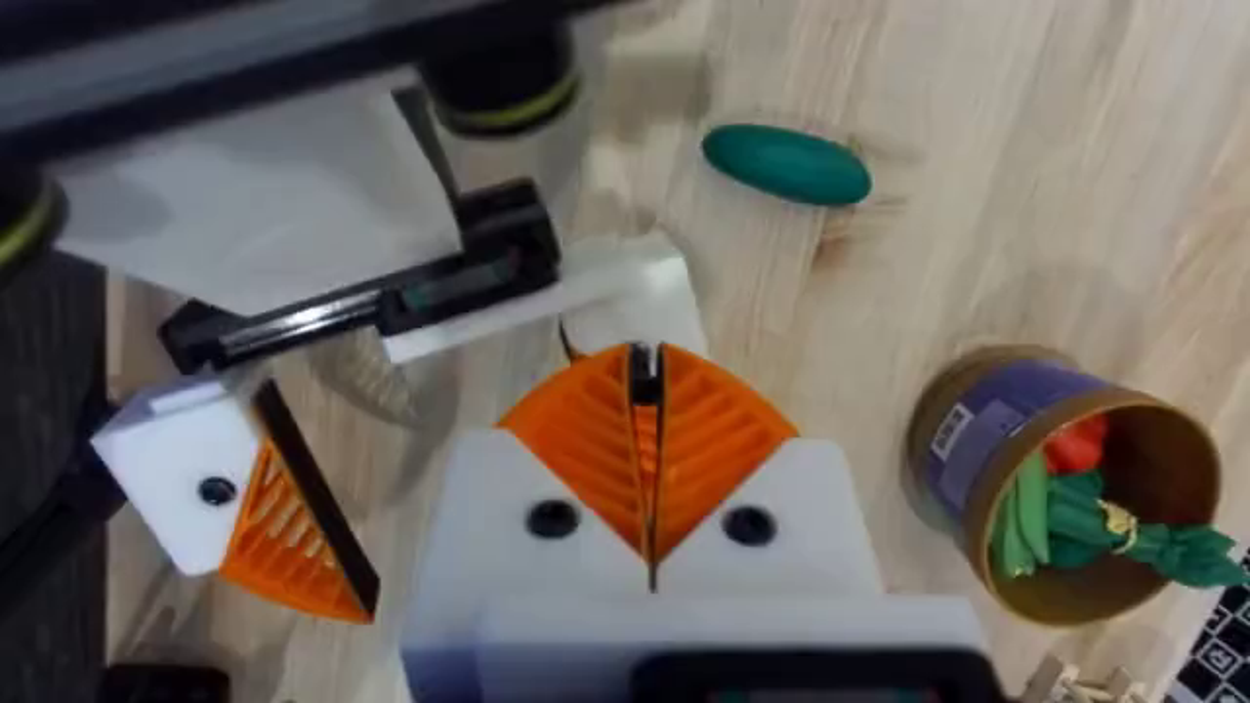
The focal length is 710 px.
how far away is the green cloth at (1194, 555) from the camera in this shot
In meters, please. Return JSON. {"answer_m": 0.367}
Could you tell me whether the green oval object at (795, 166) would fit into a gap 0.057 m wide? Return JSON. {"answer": true}
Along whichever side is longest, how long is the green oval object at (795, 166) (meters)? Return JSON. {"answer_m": 0.089}
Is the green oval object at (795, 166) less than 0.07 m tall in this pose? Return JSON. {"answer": true}
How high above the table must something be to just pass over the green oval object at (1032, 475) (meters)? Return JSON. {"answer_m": 0.102}
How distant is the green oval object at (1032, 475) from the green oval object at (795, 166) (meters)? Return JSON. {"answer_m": 0.204}
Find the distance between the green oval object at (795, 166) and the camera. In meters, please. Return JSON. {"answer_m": 0.354}
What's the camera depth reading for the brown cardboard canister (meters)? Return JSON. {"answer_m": 0.391}
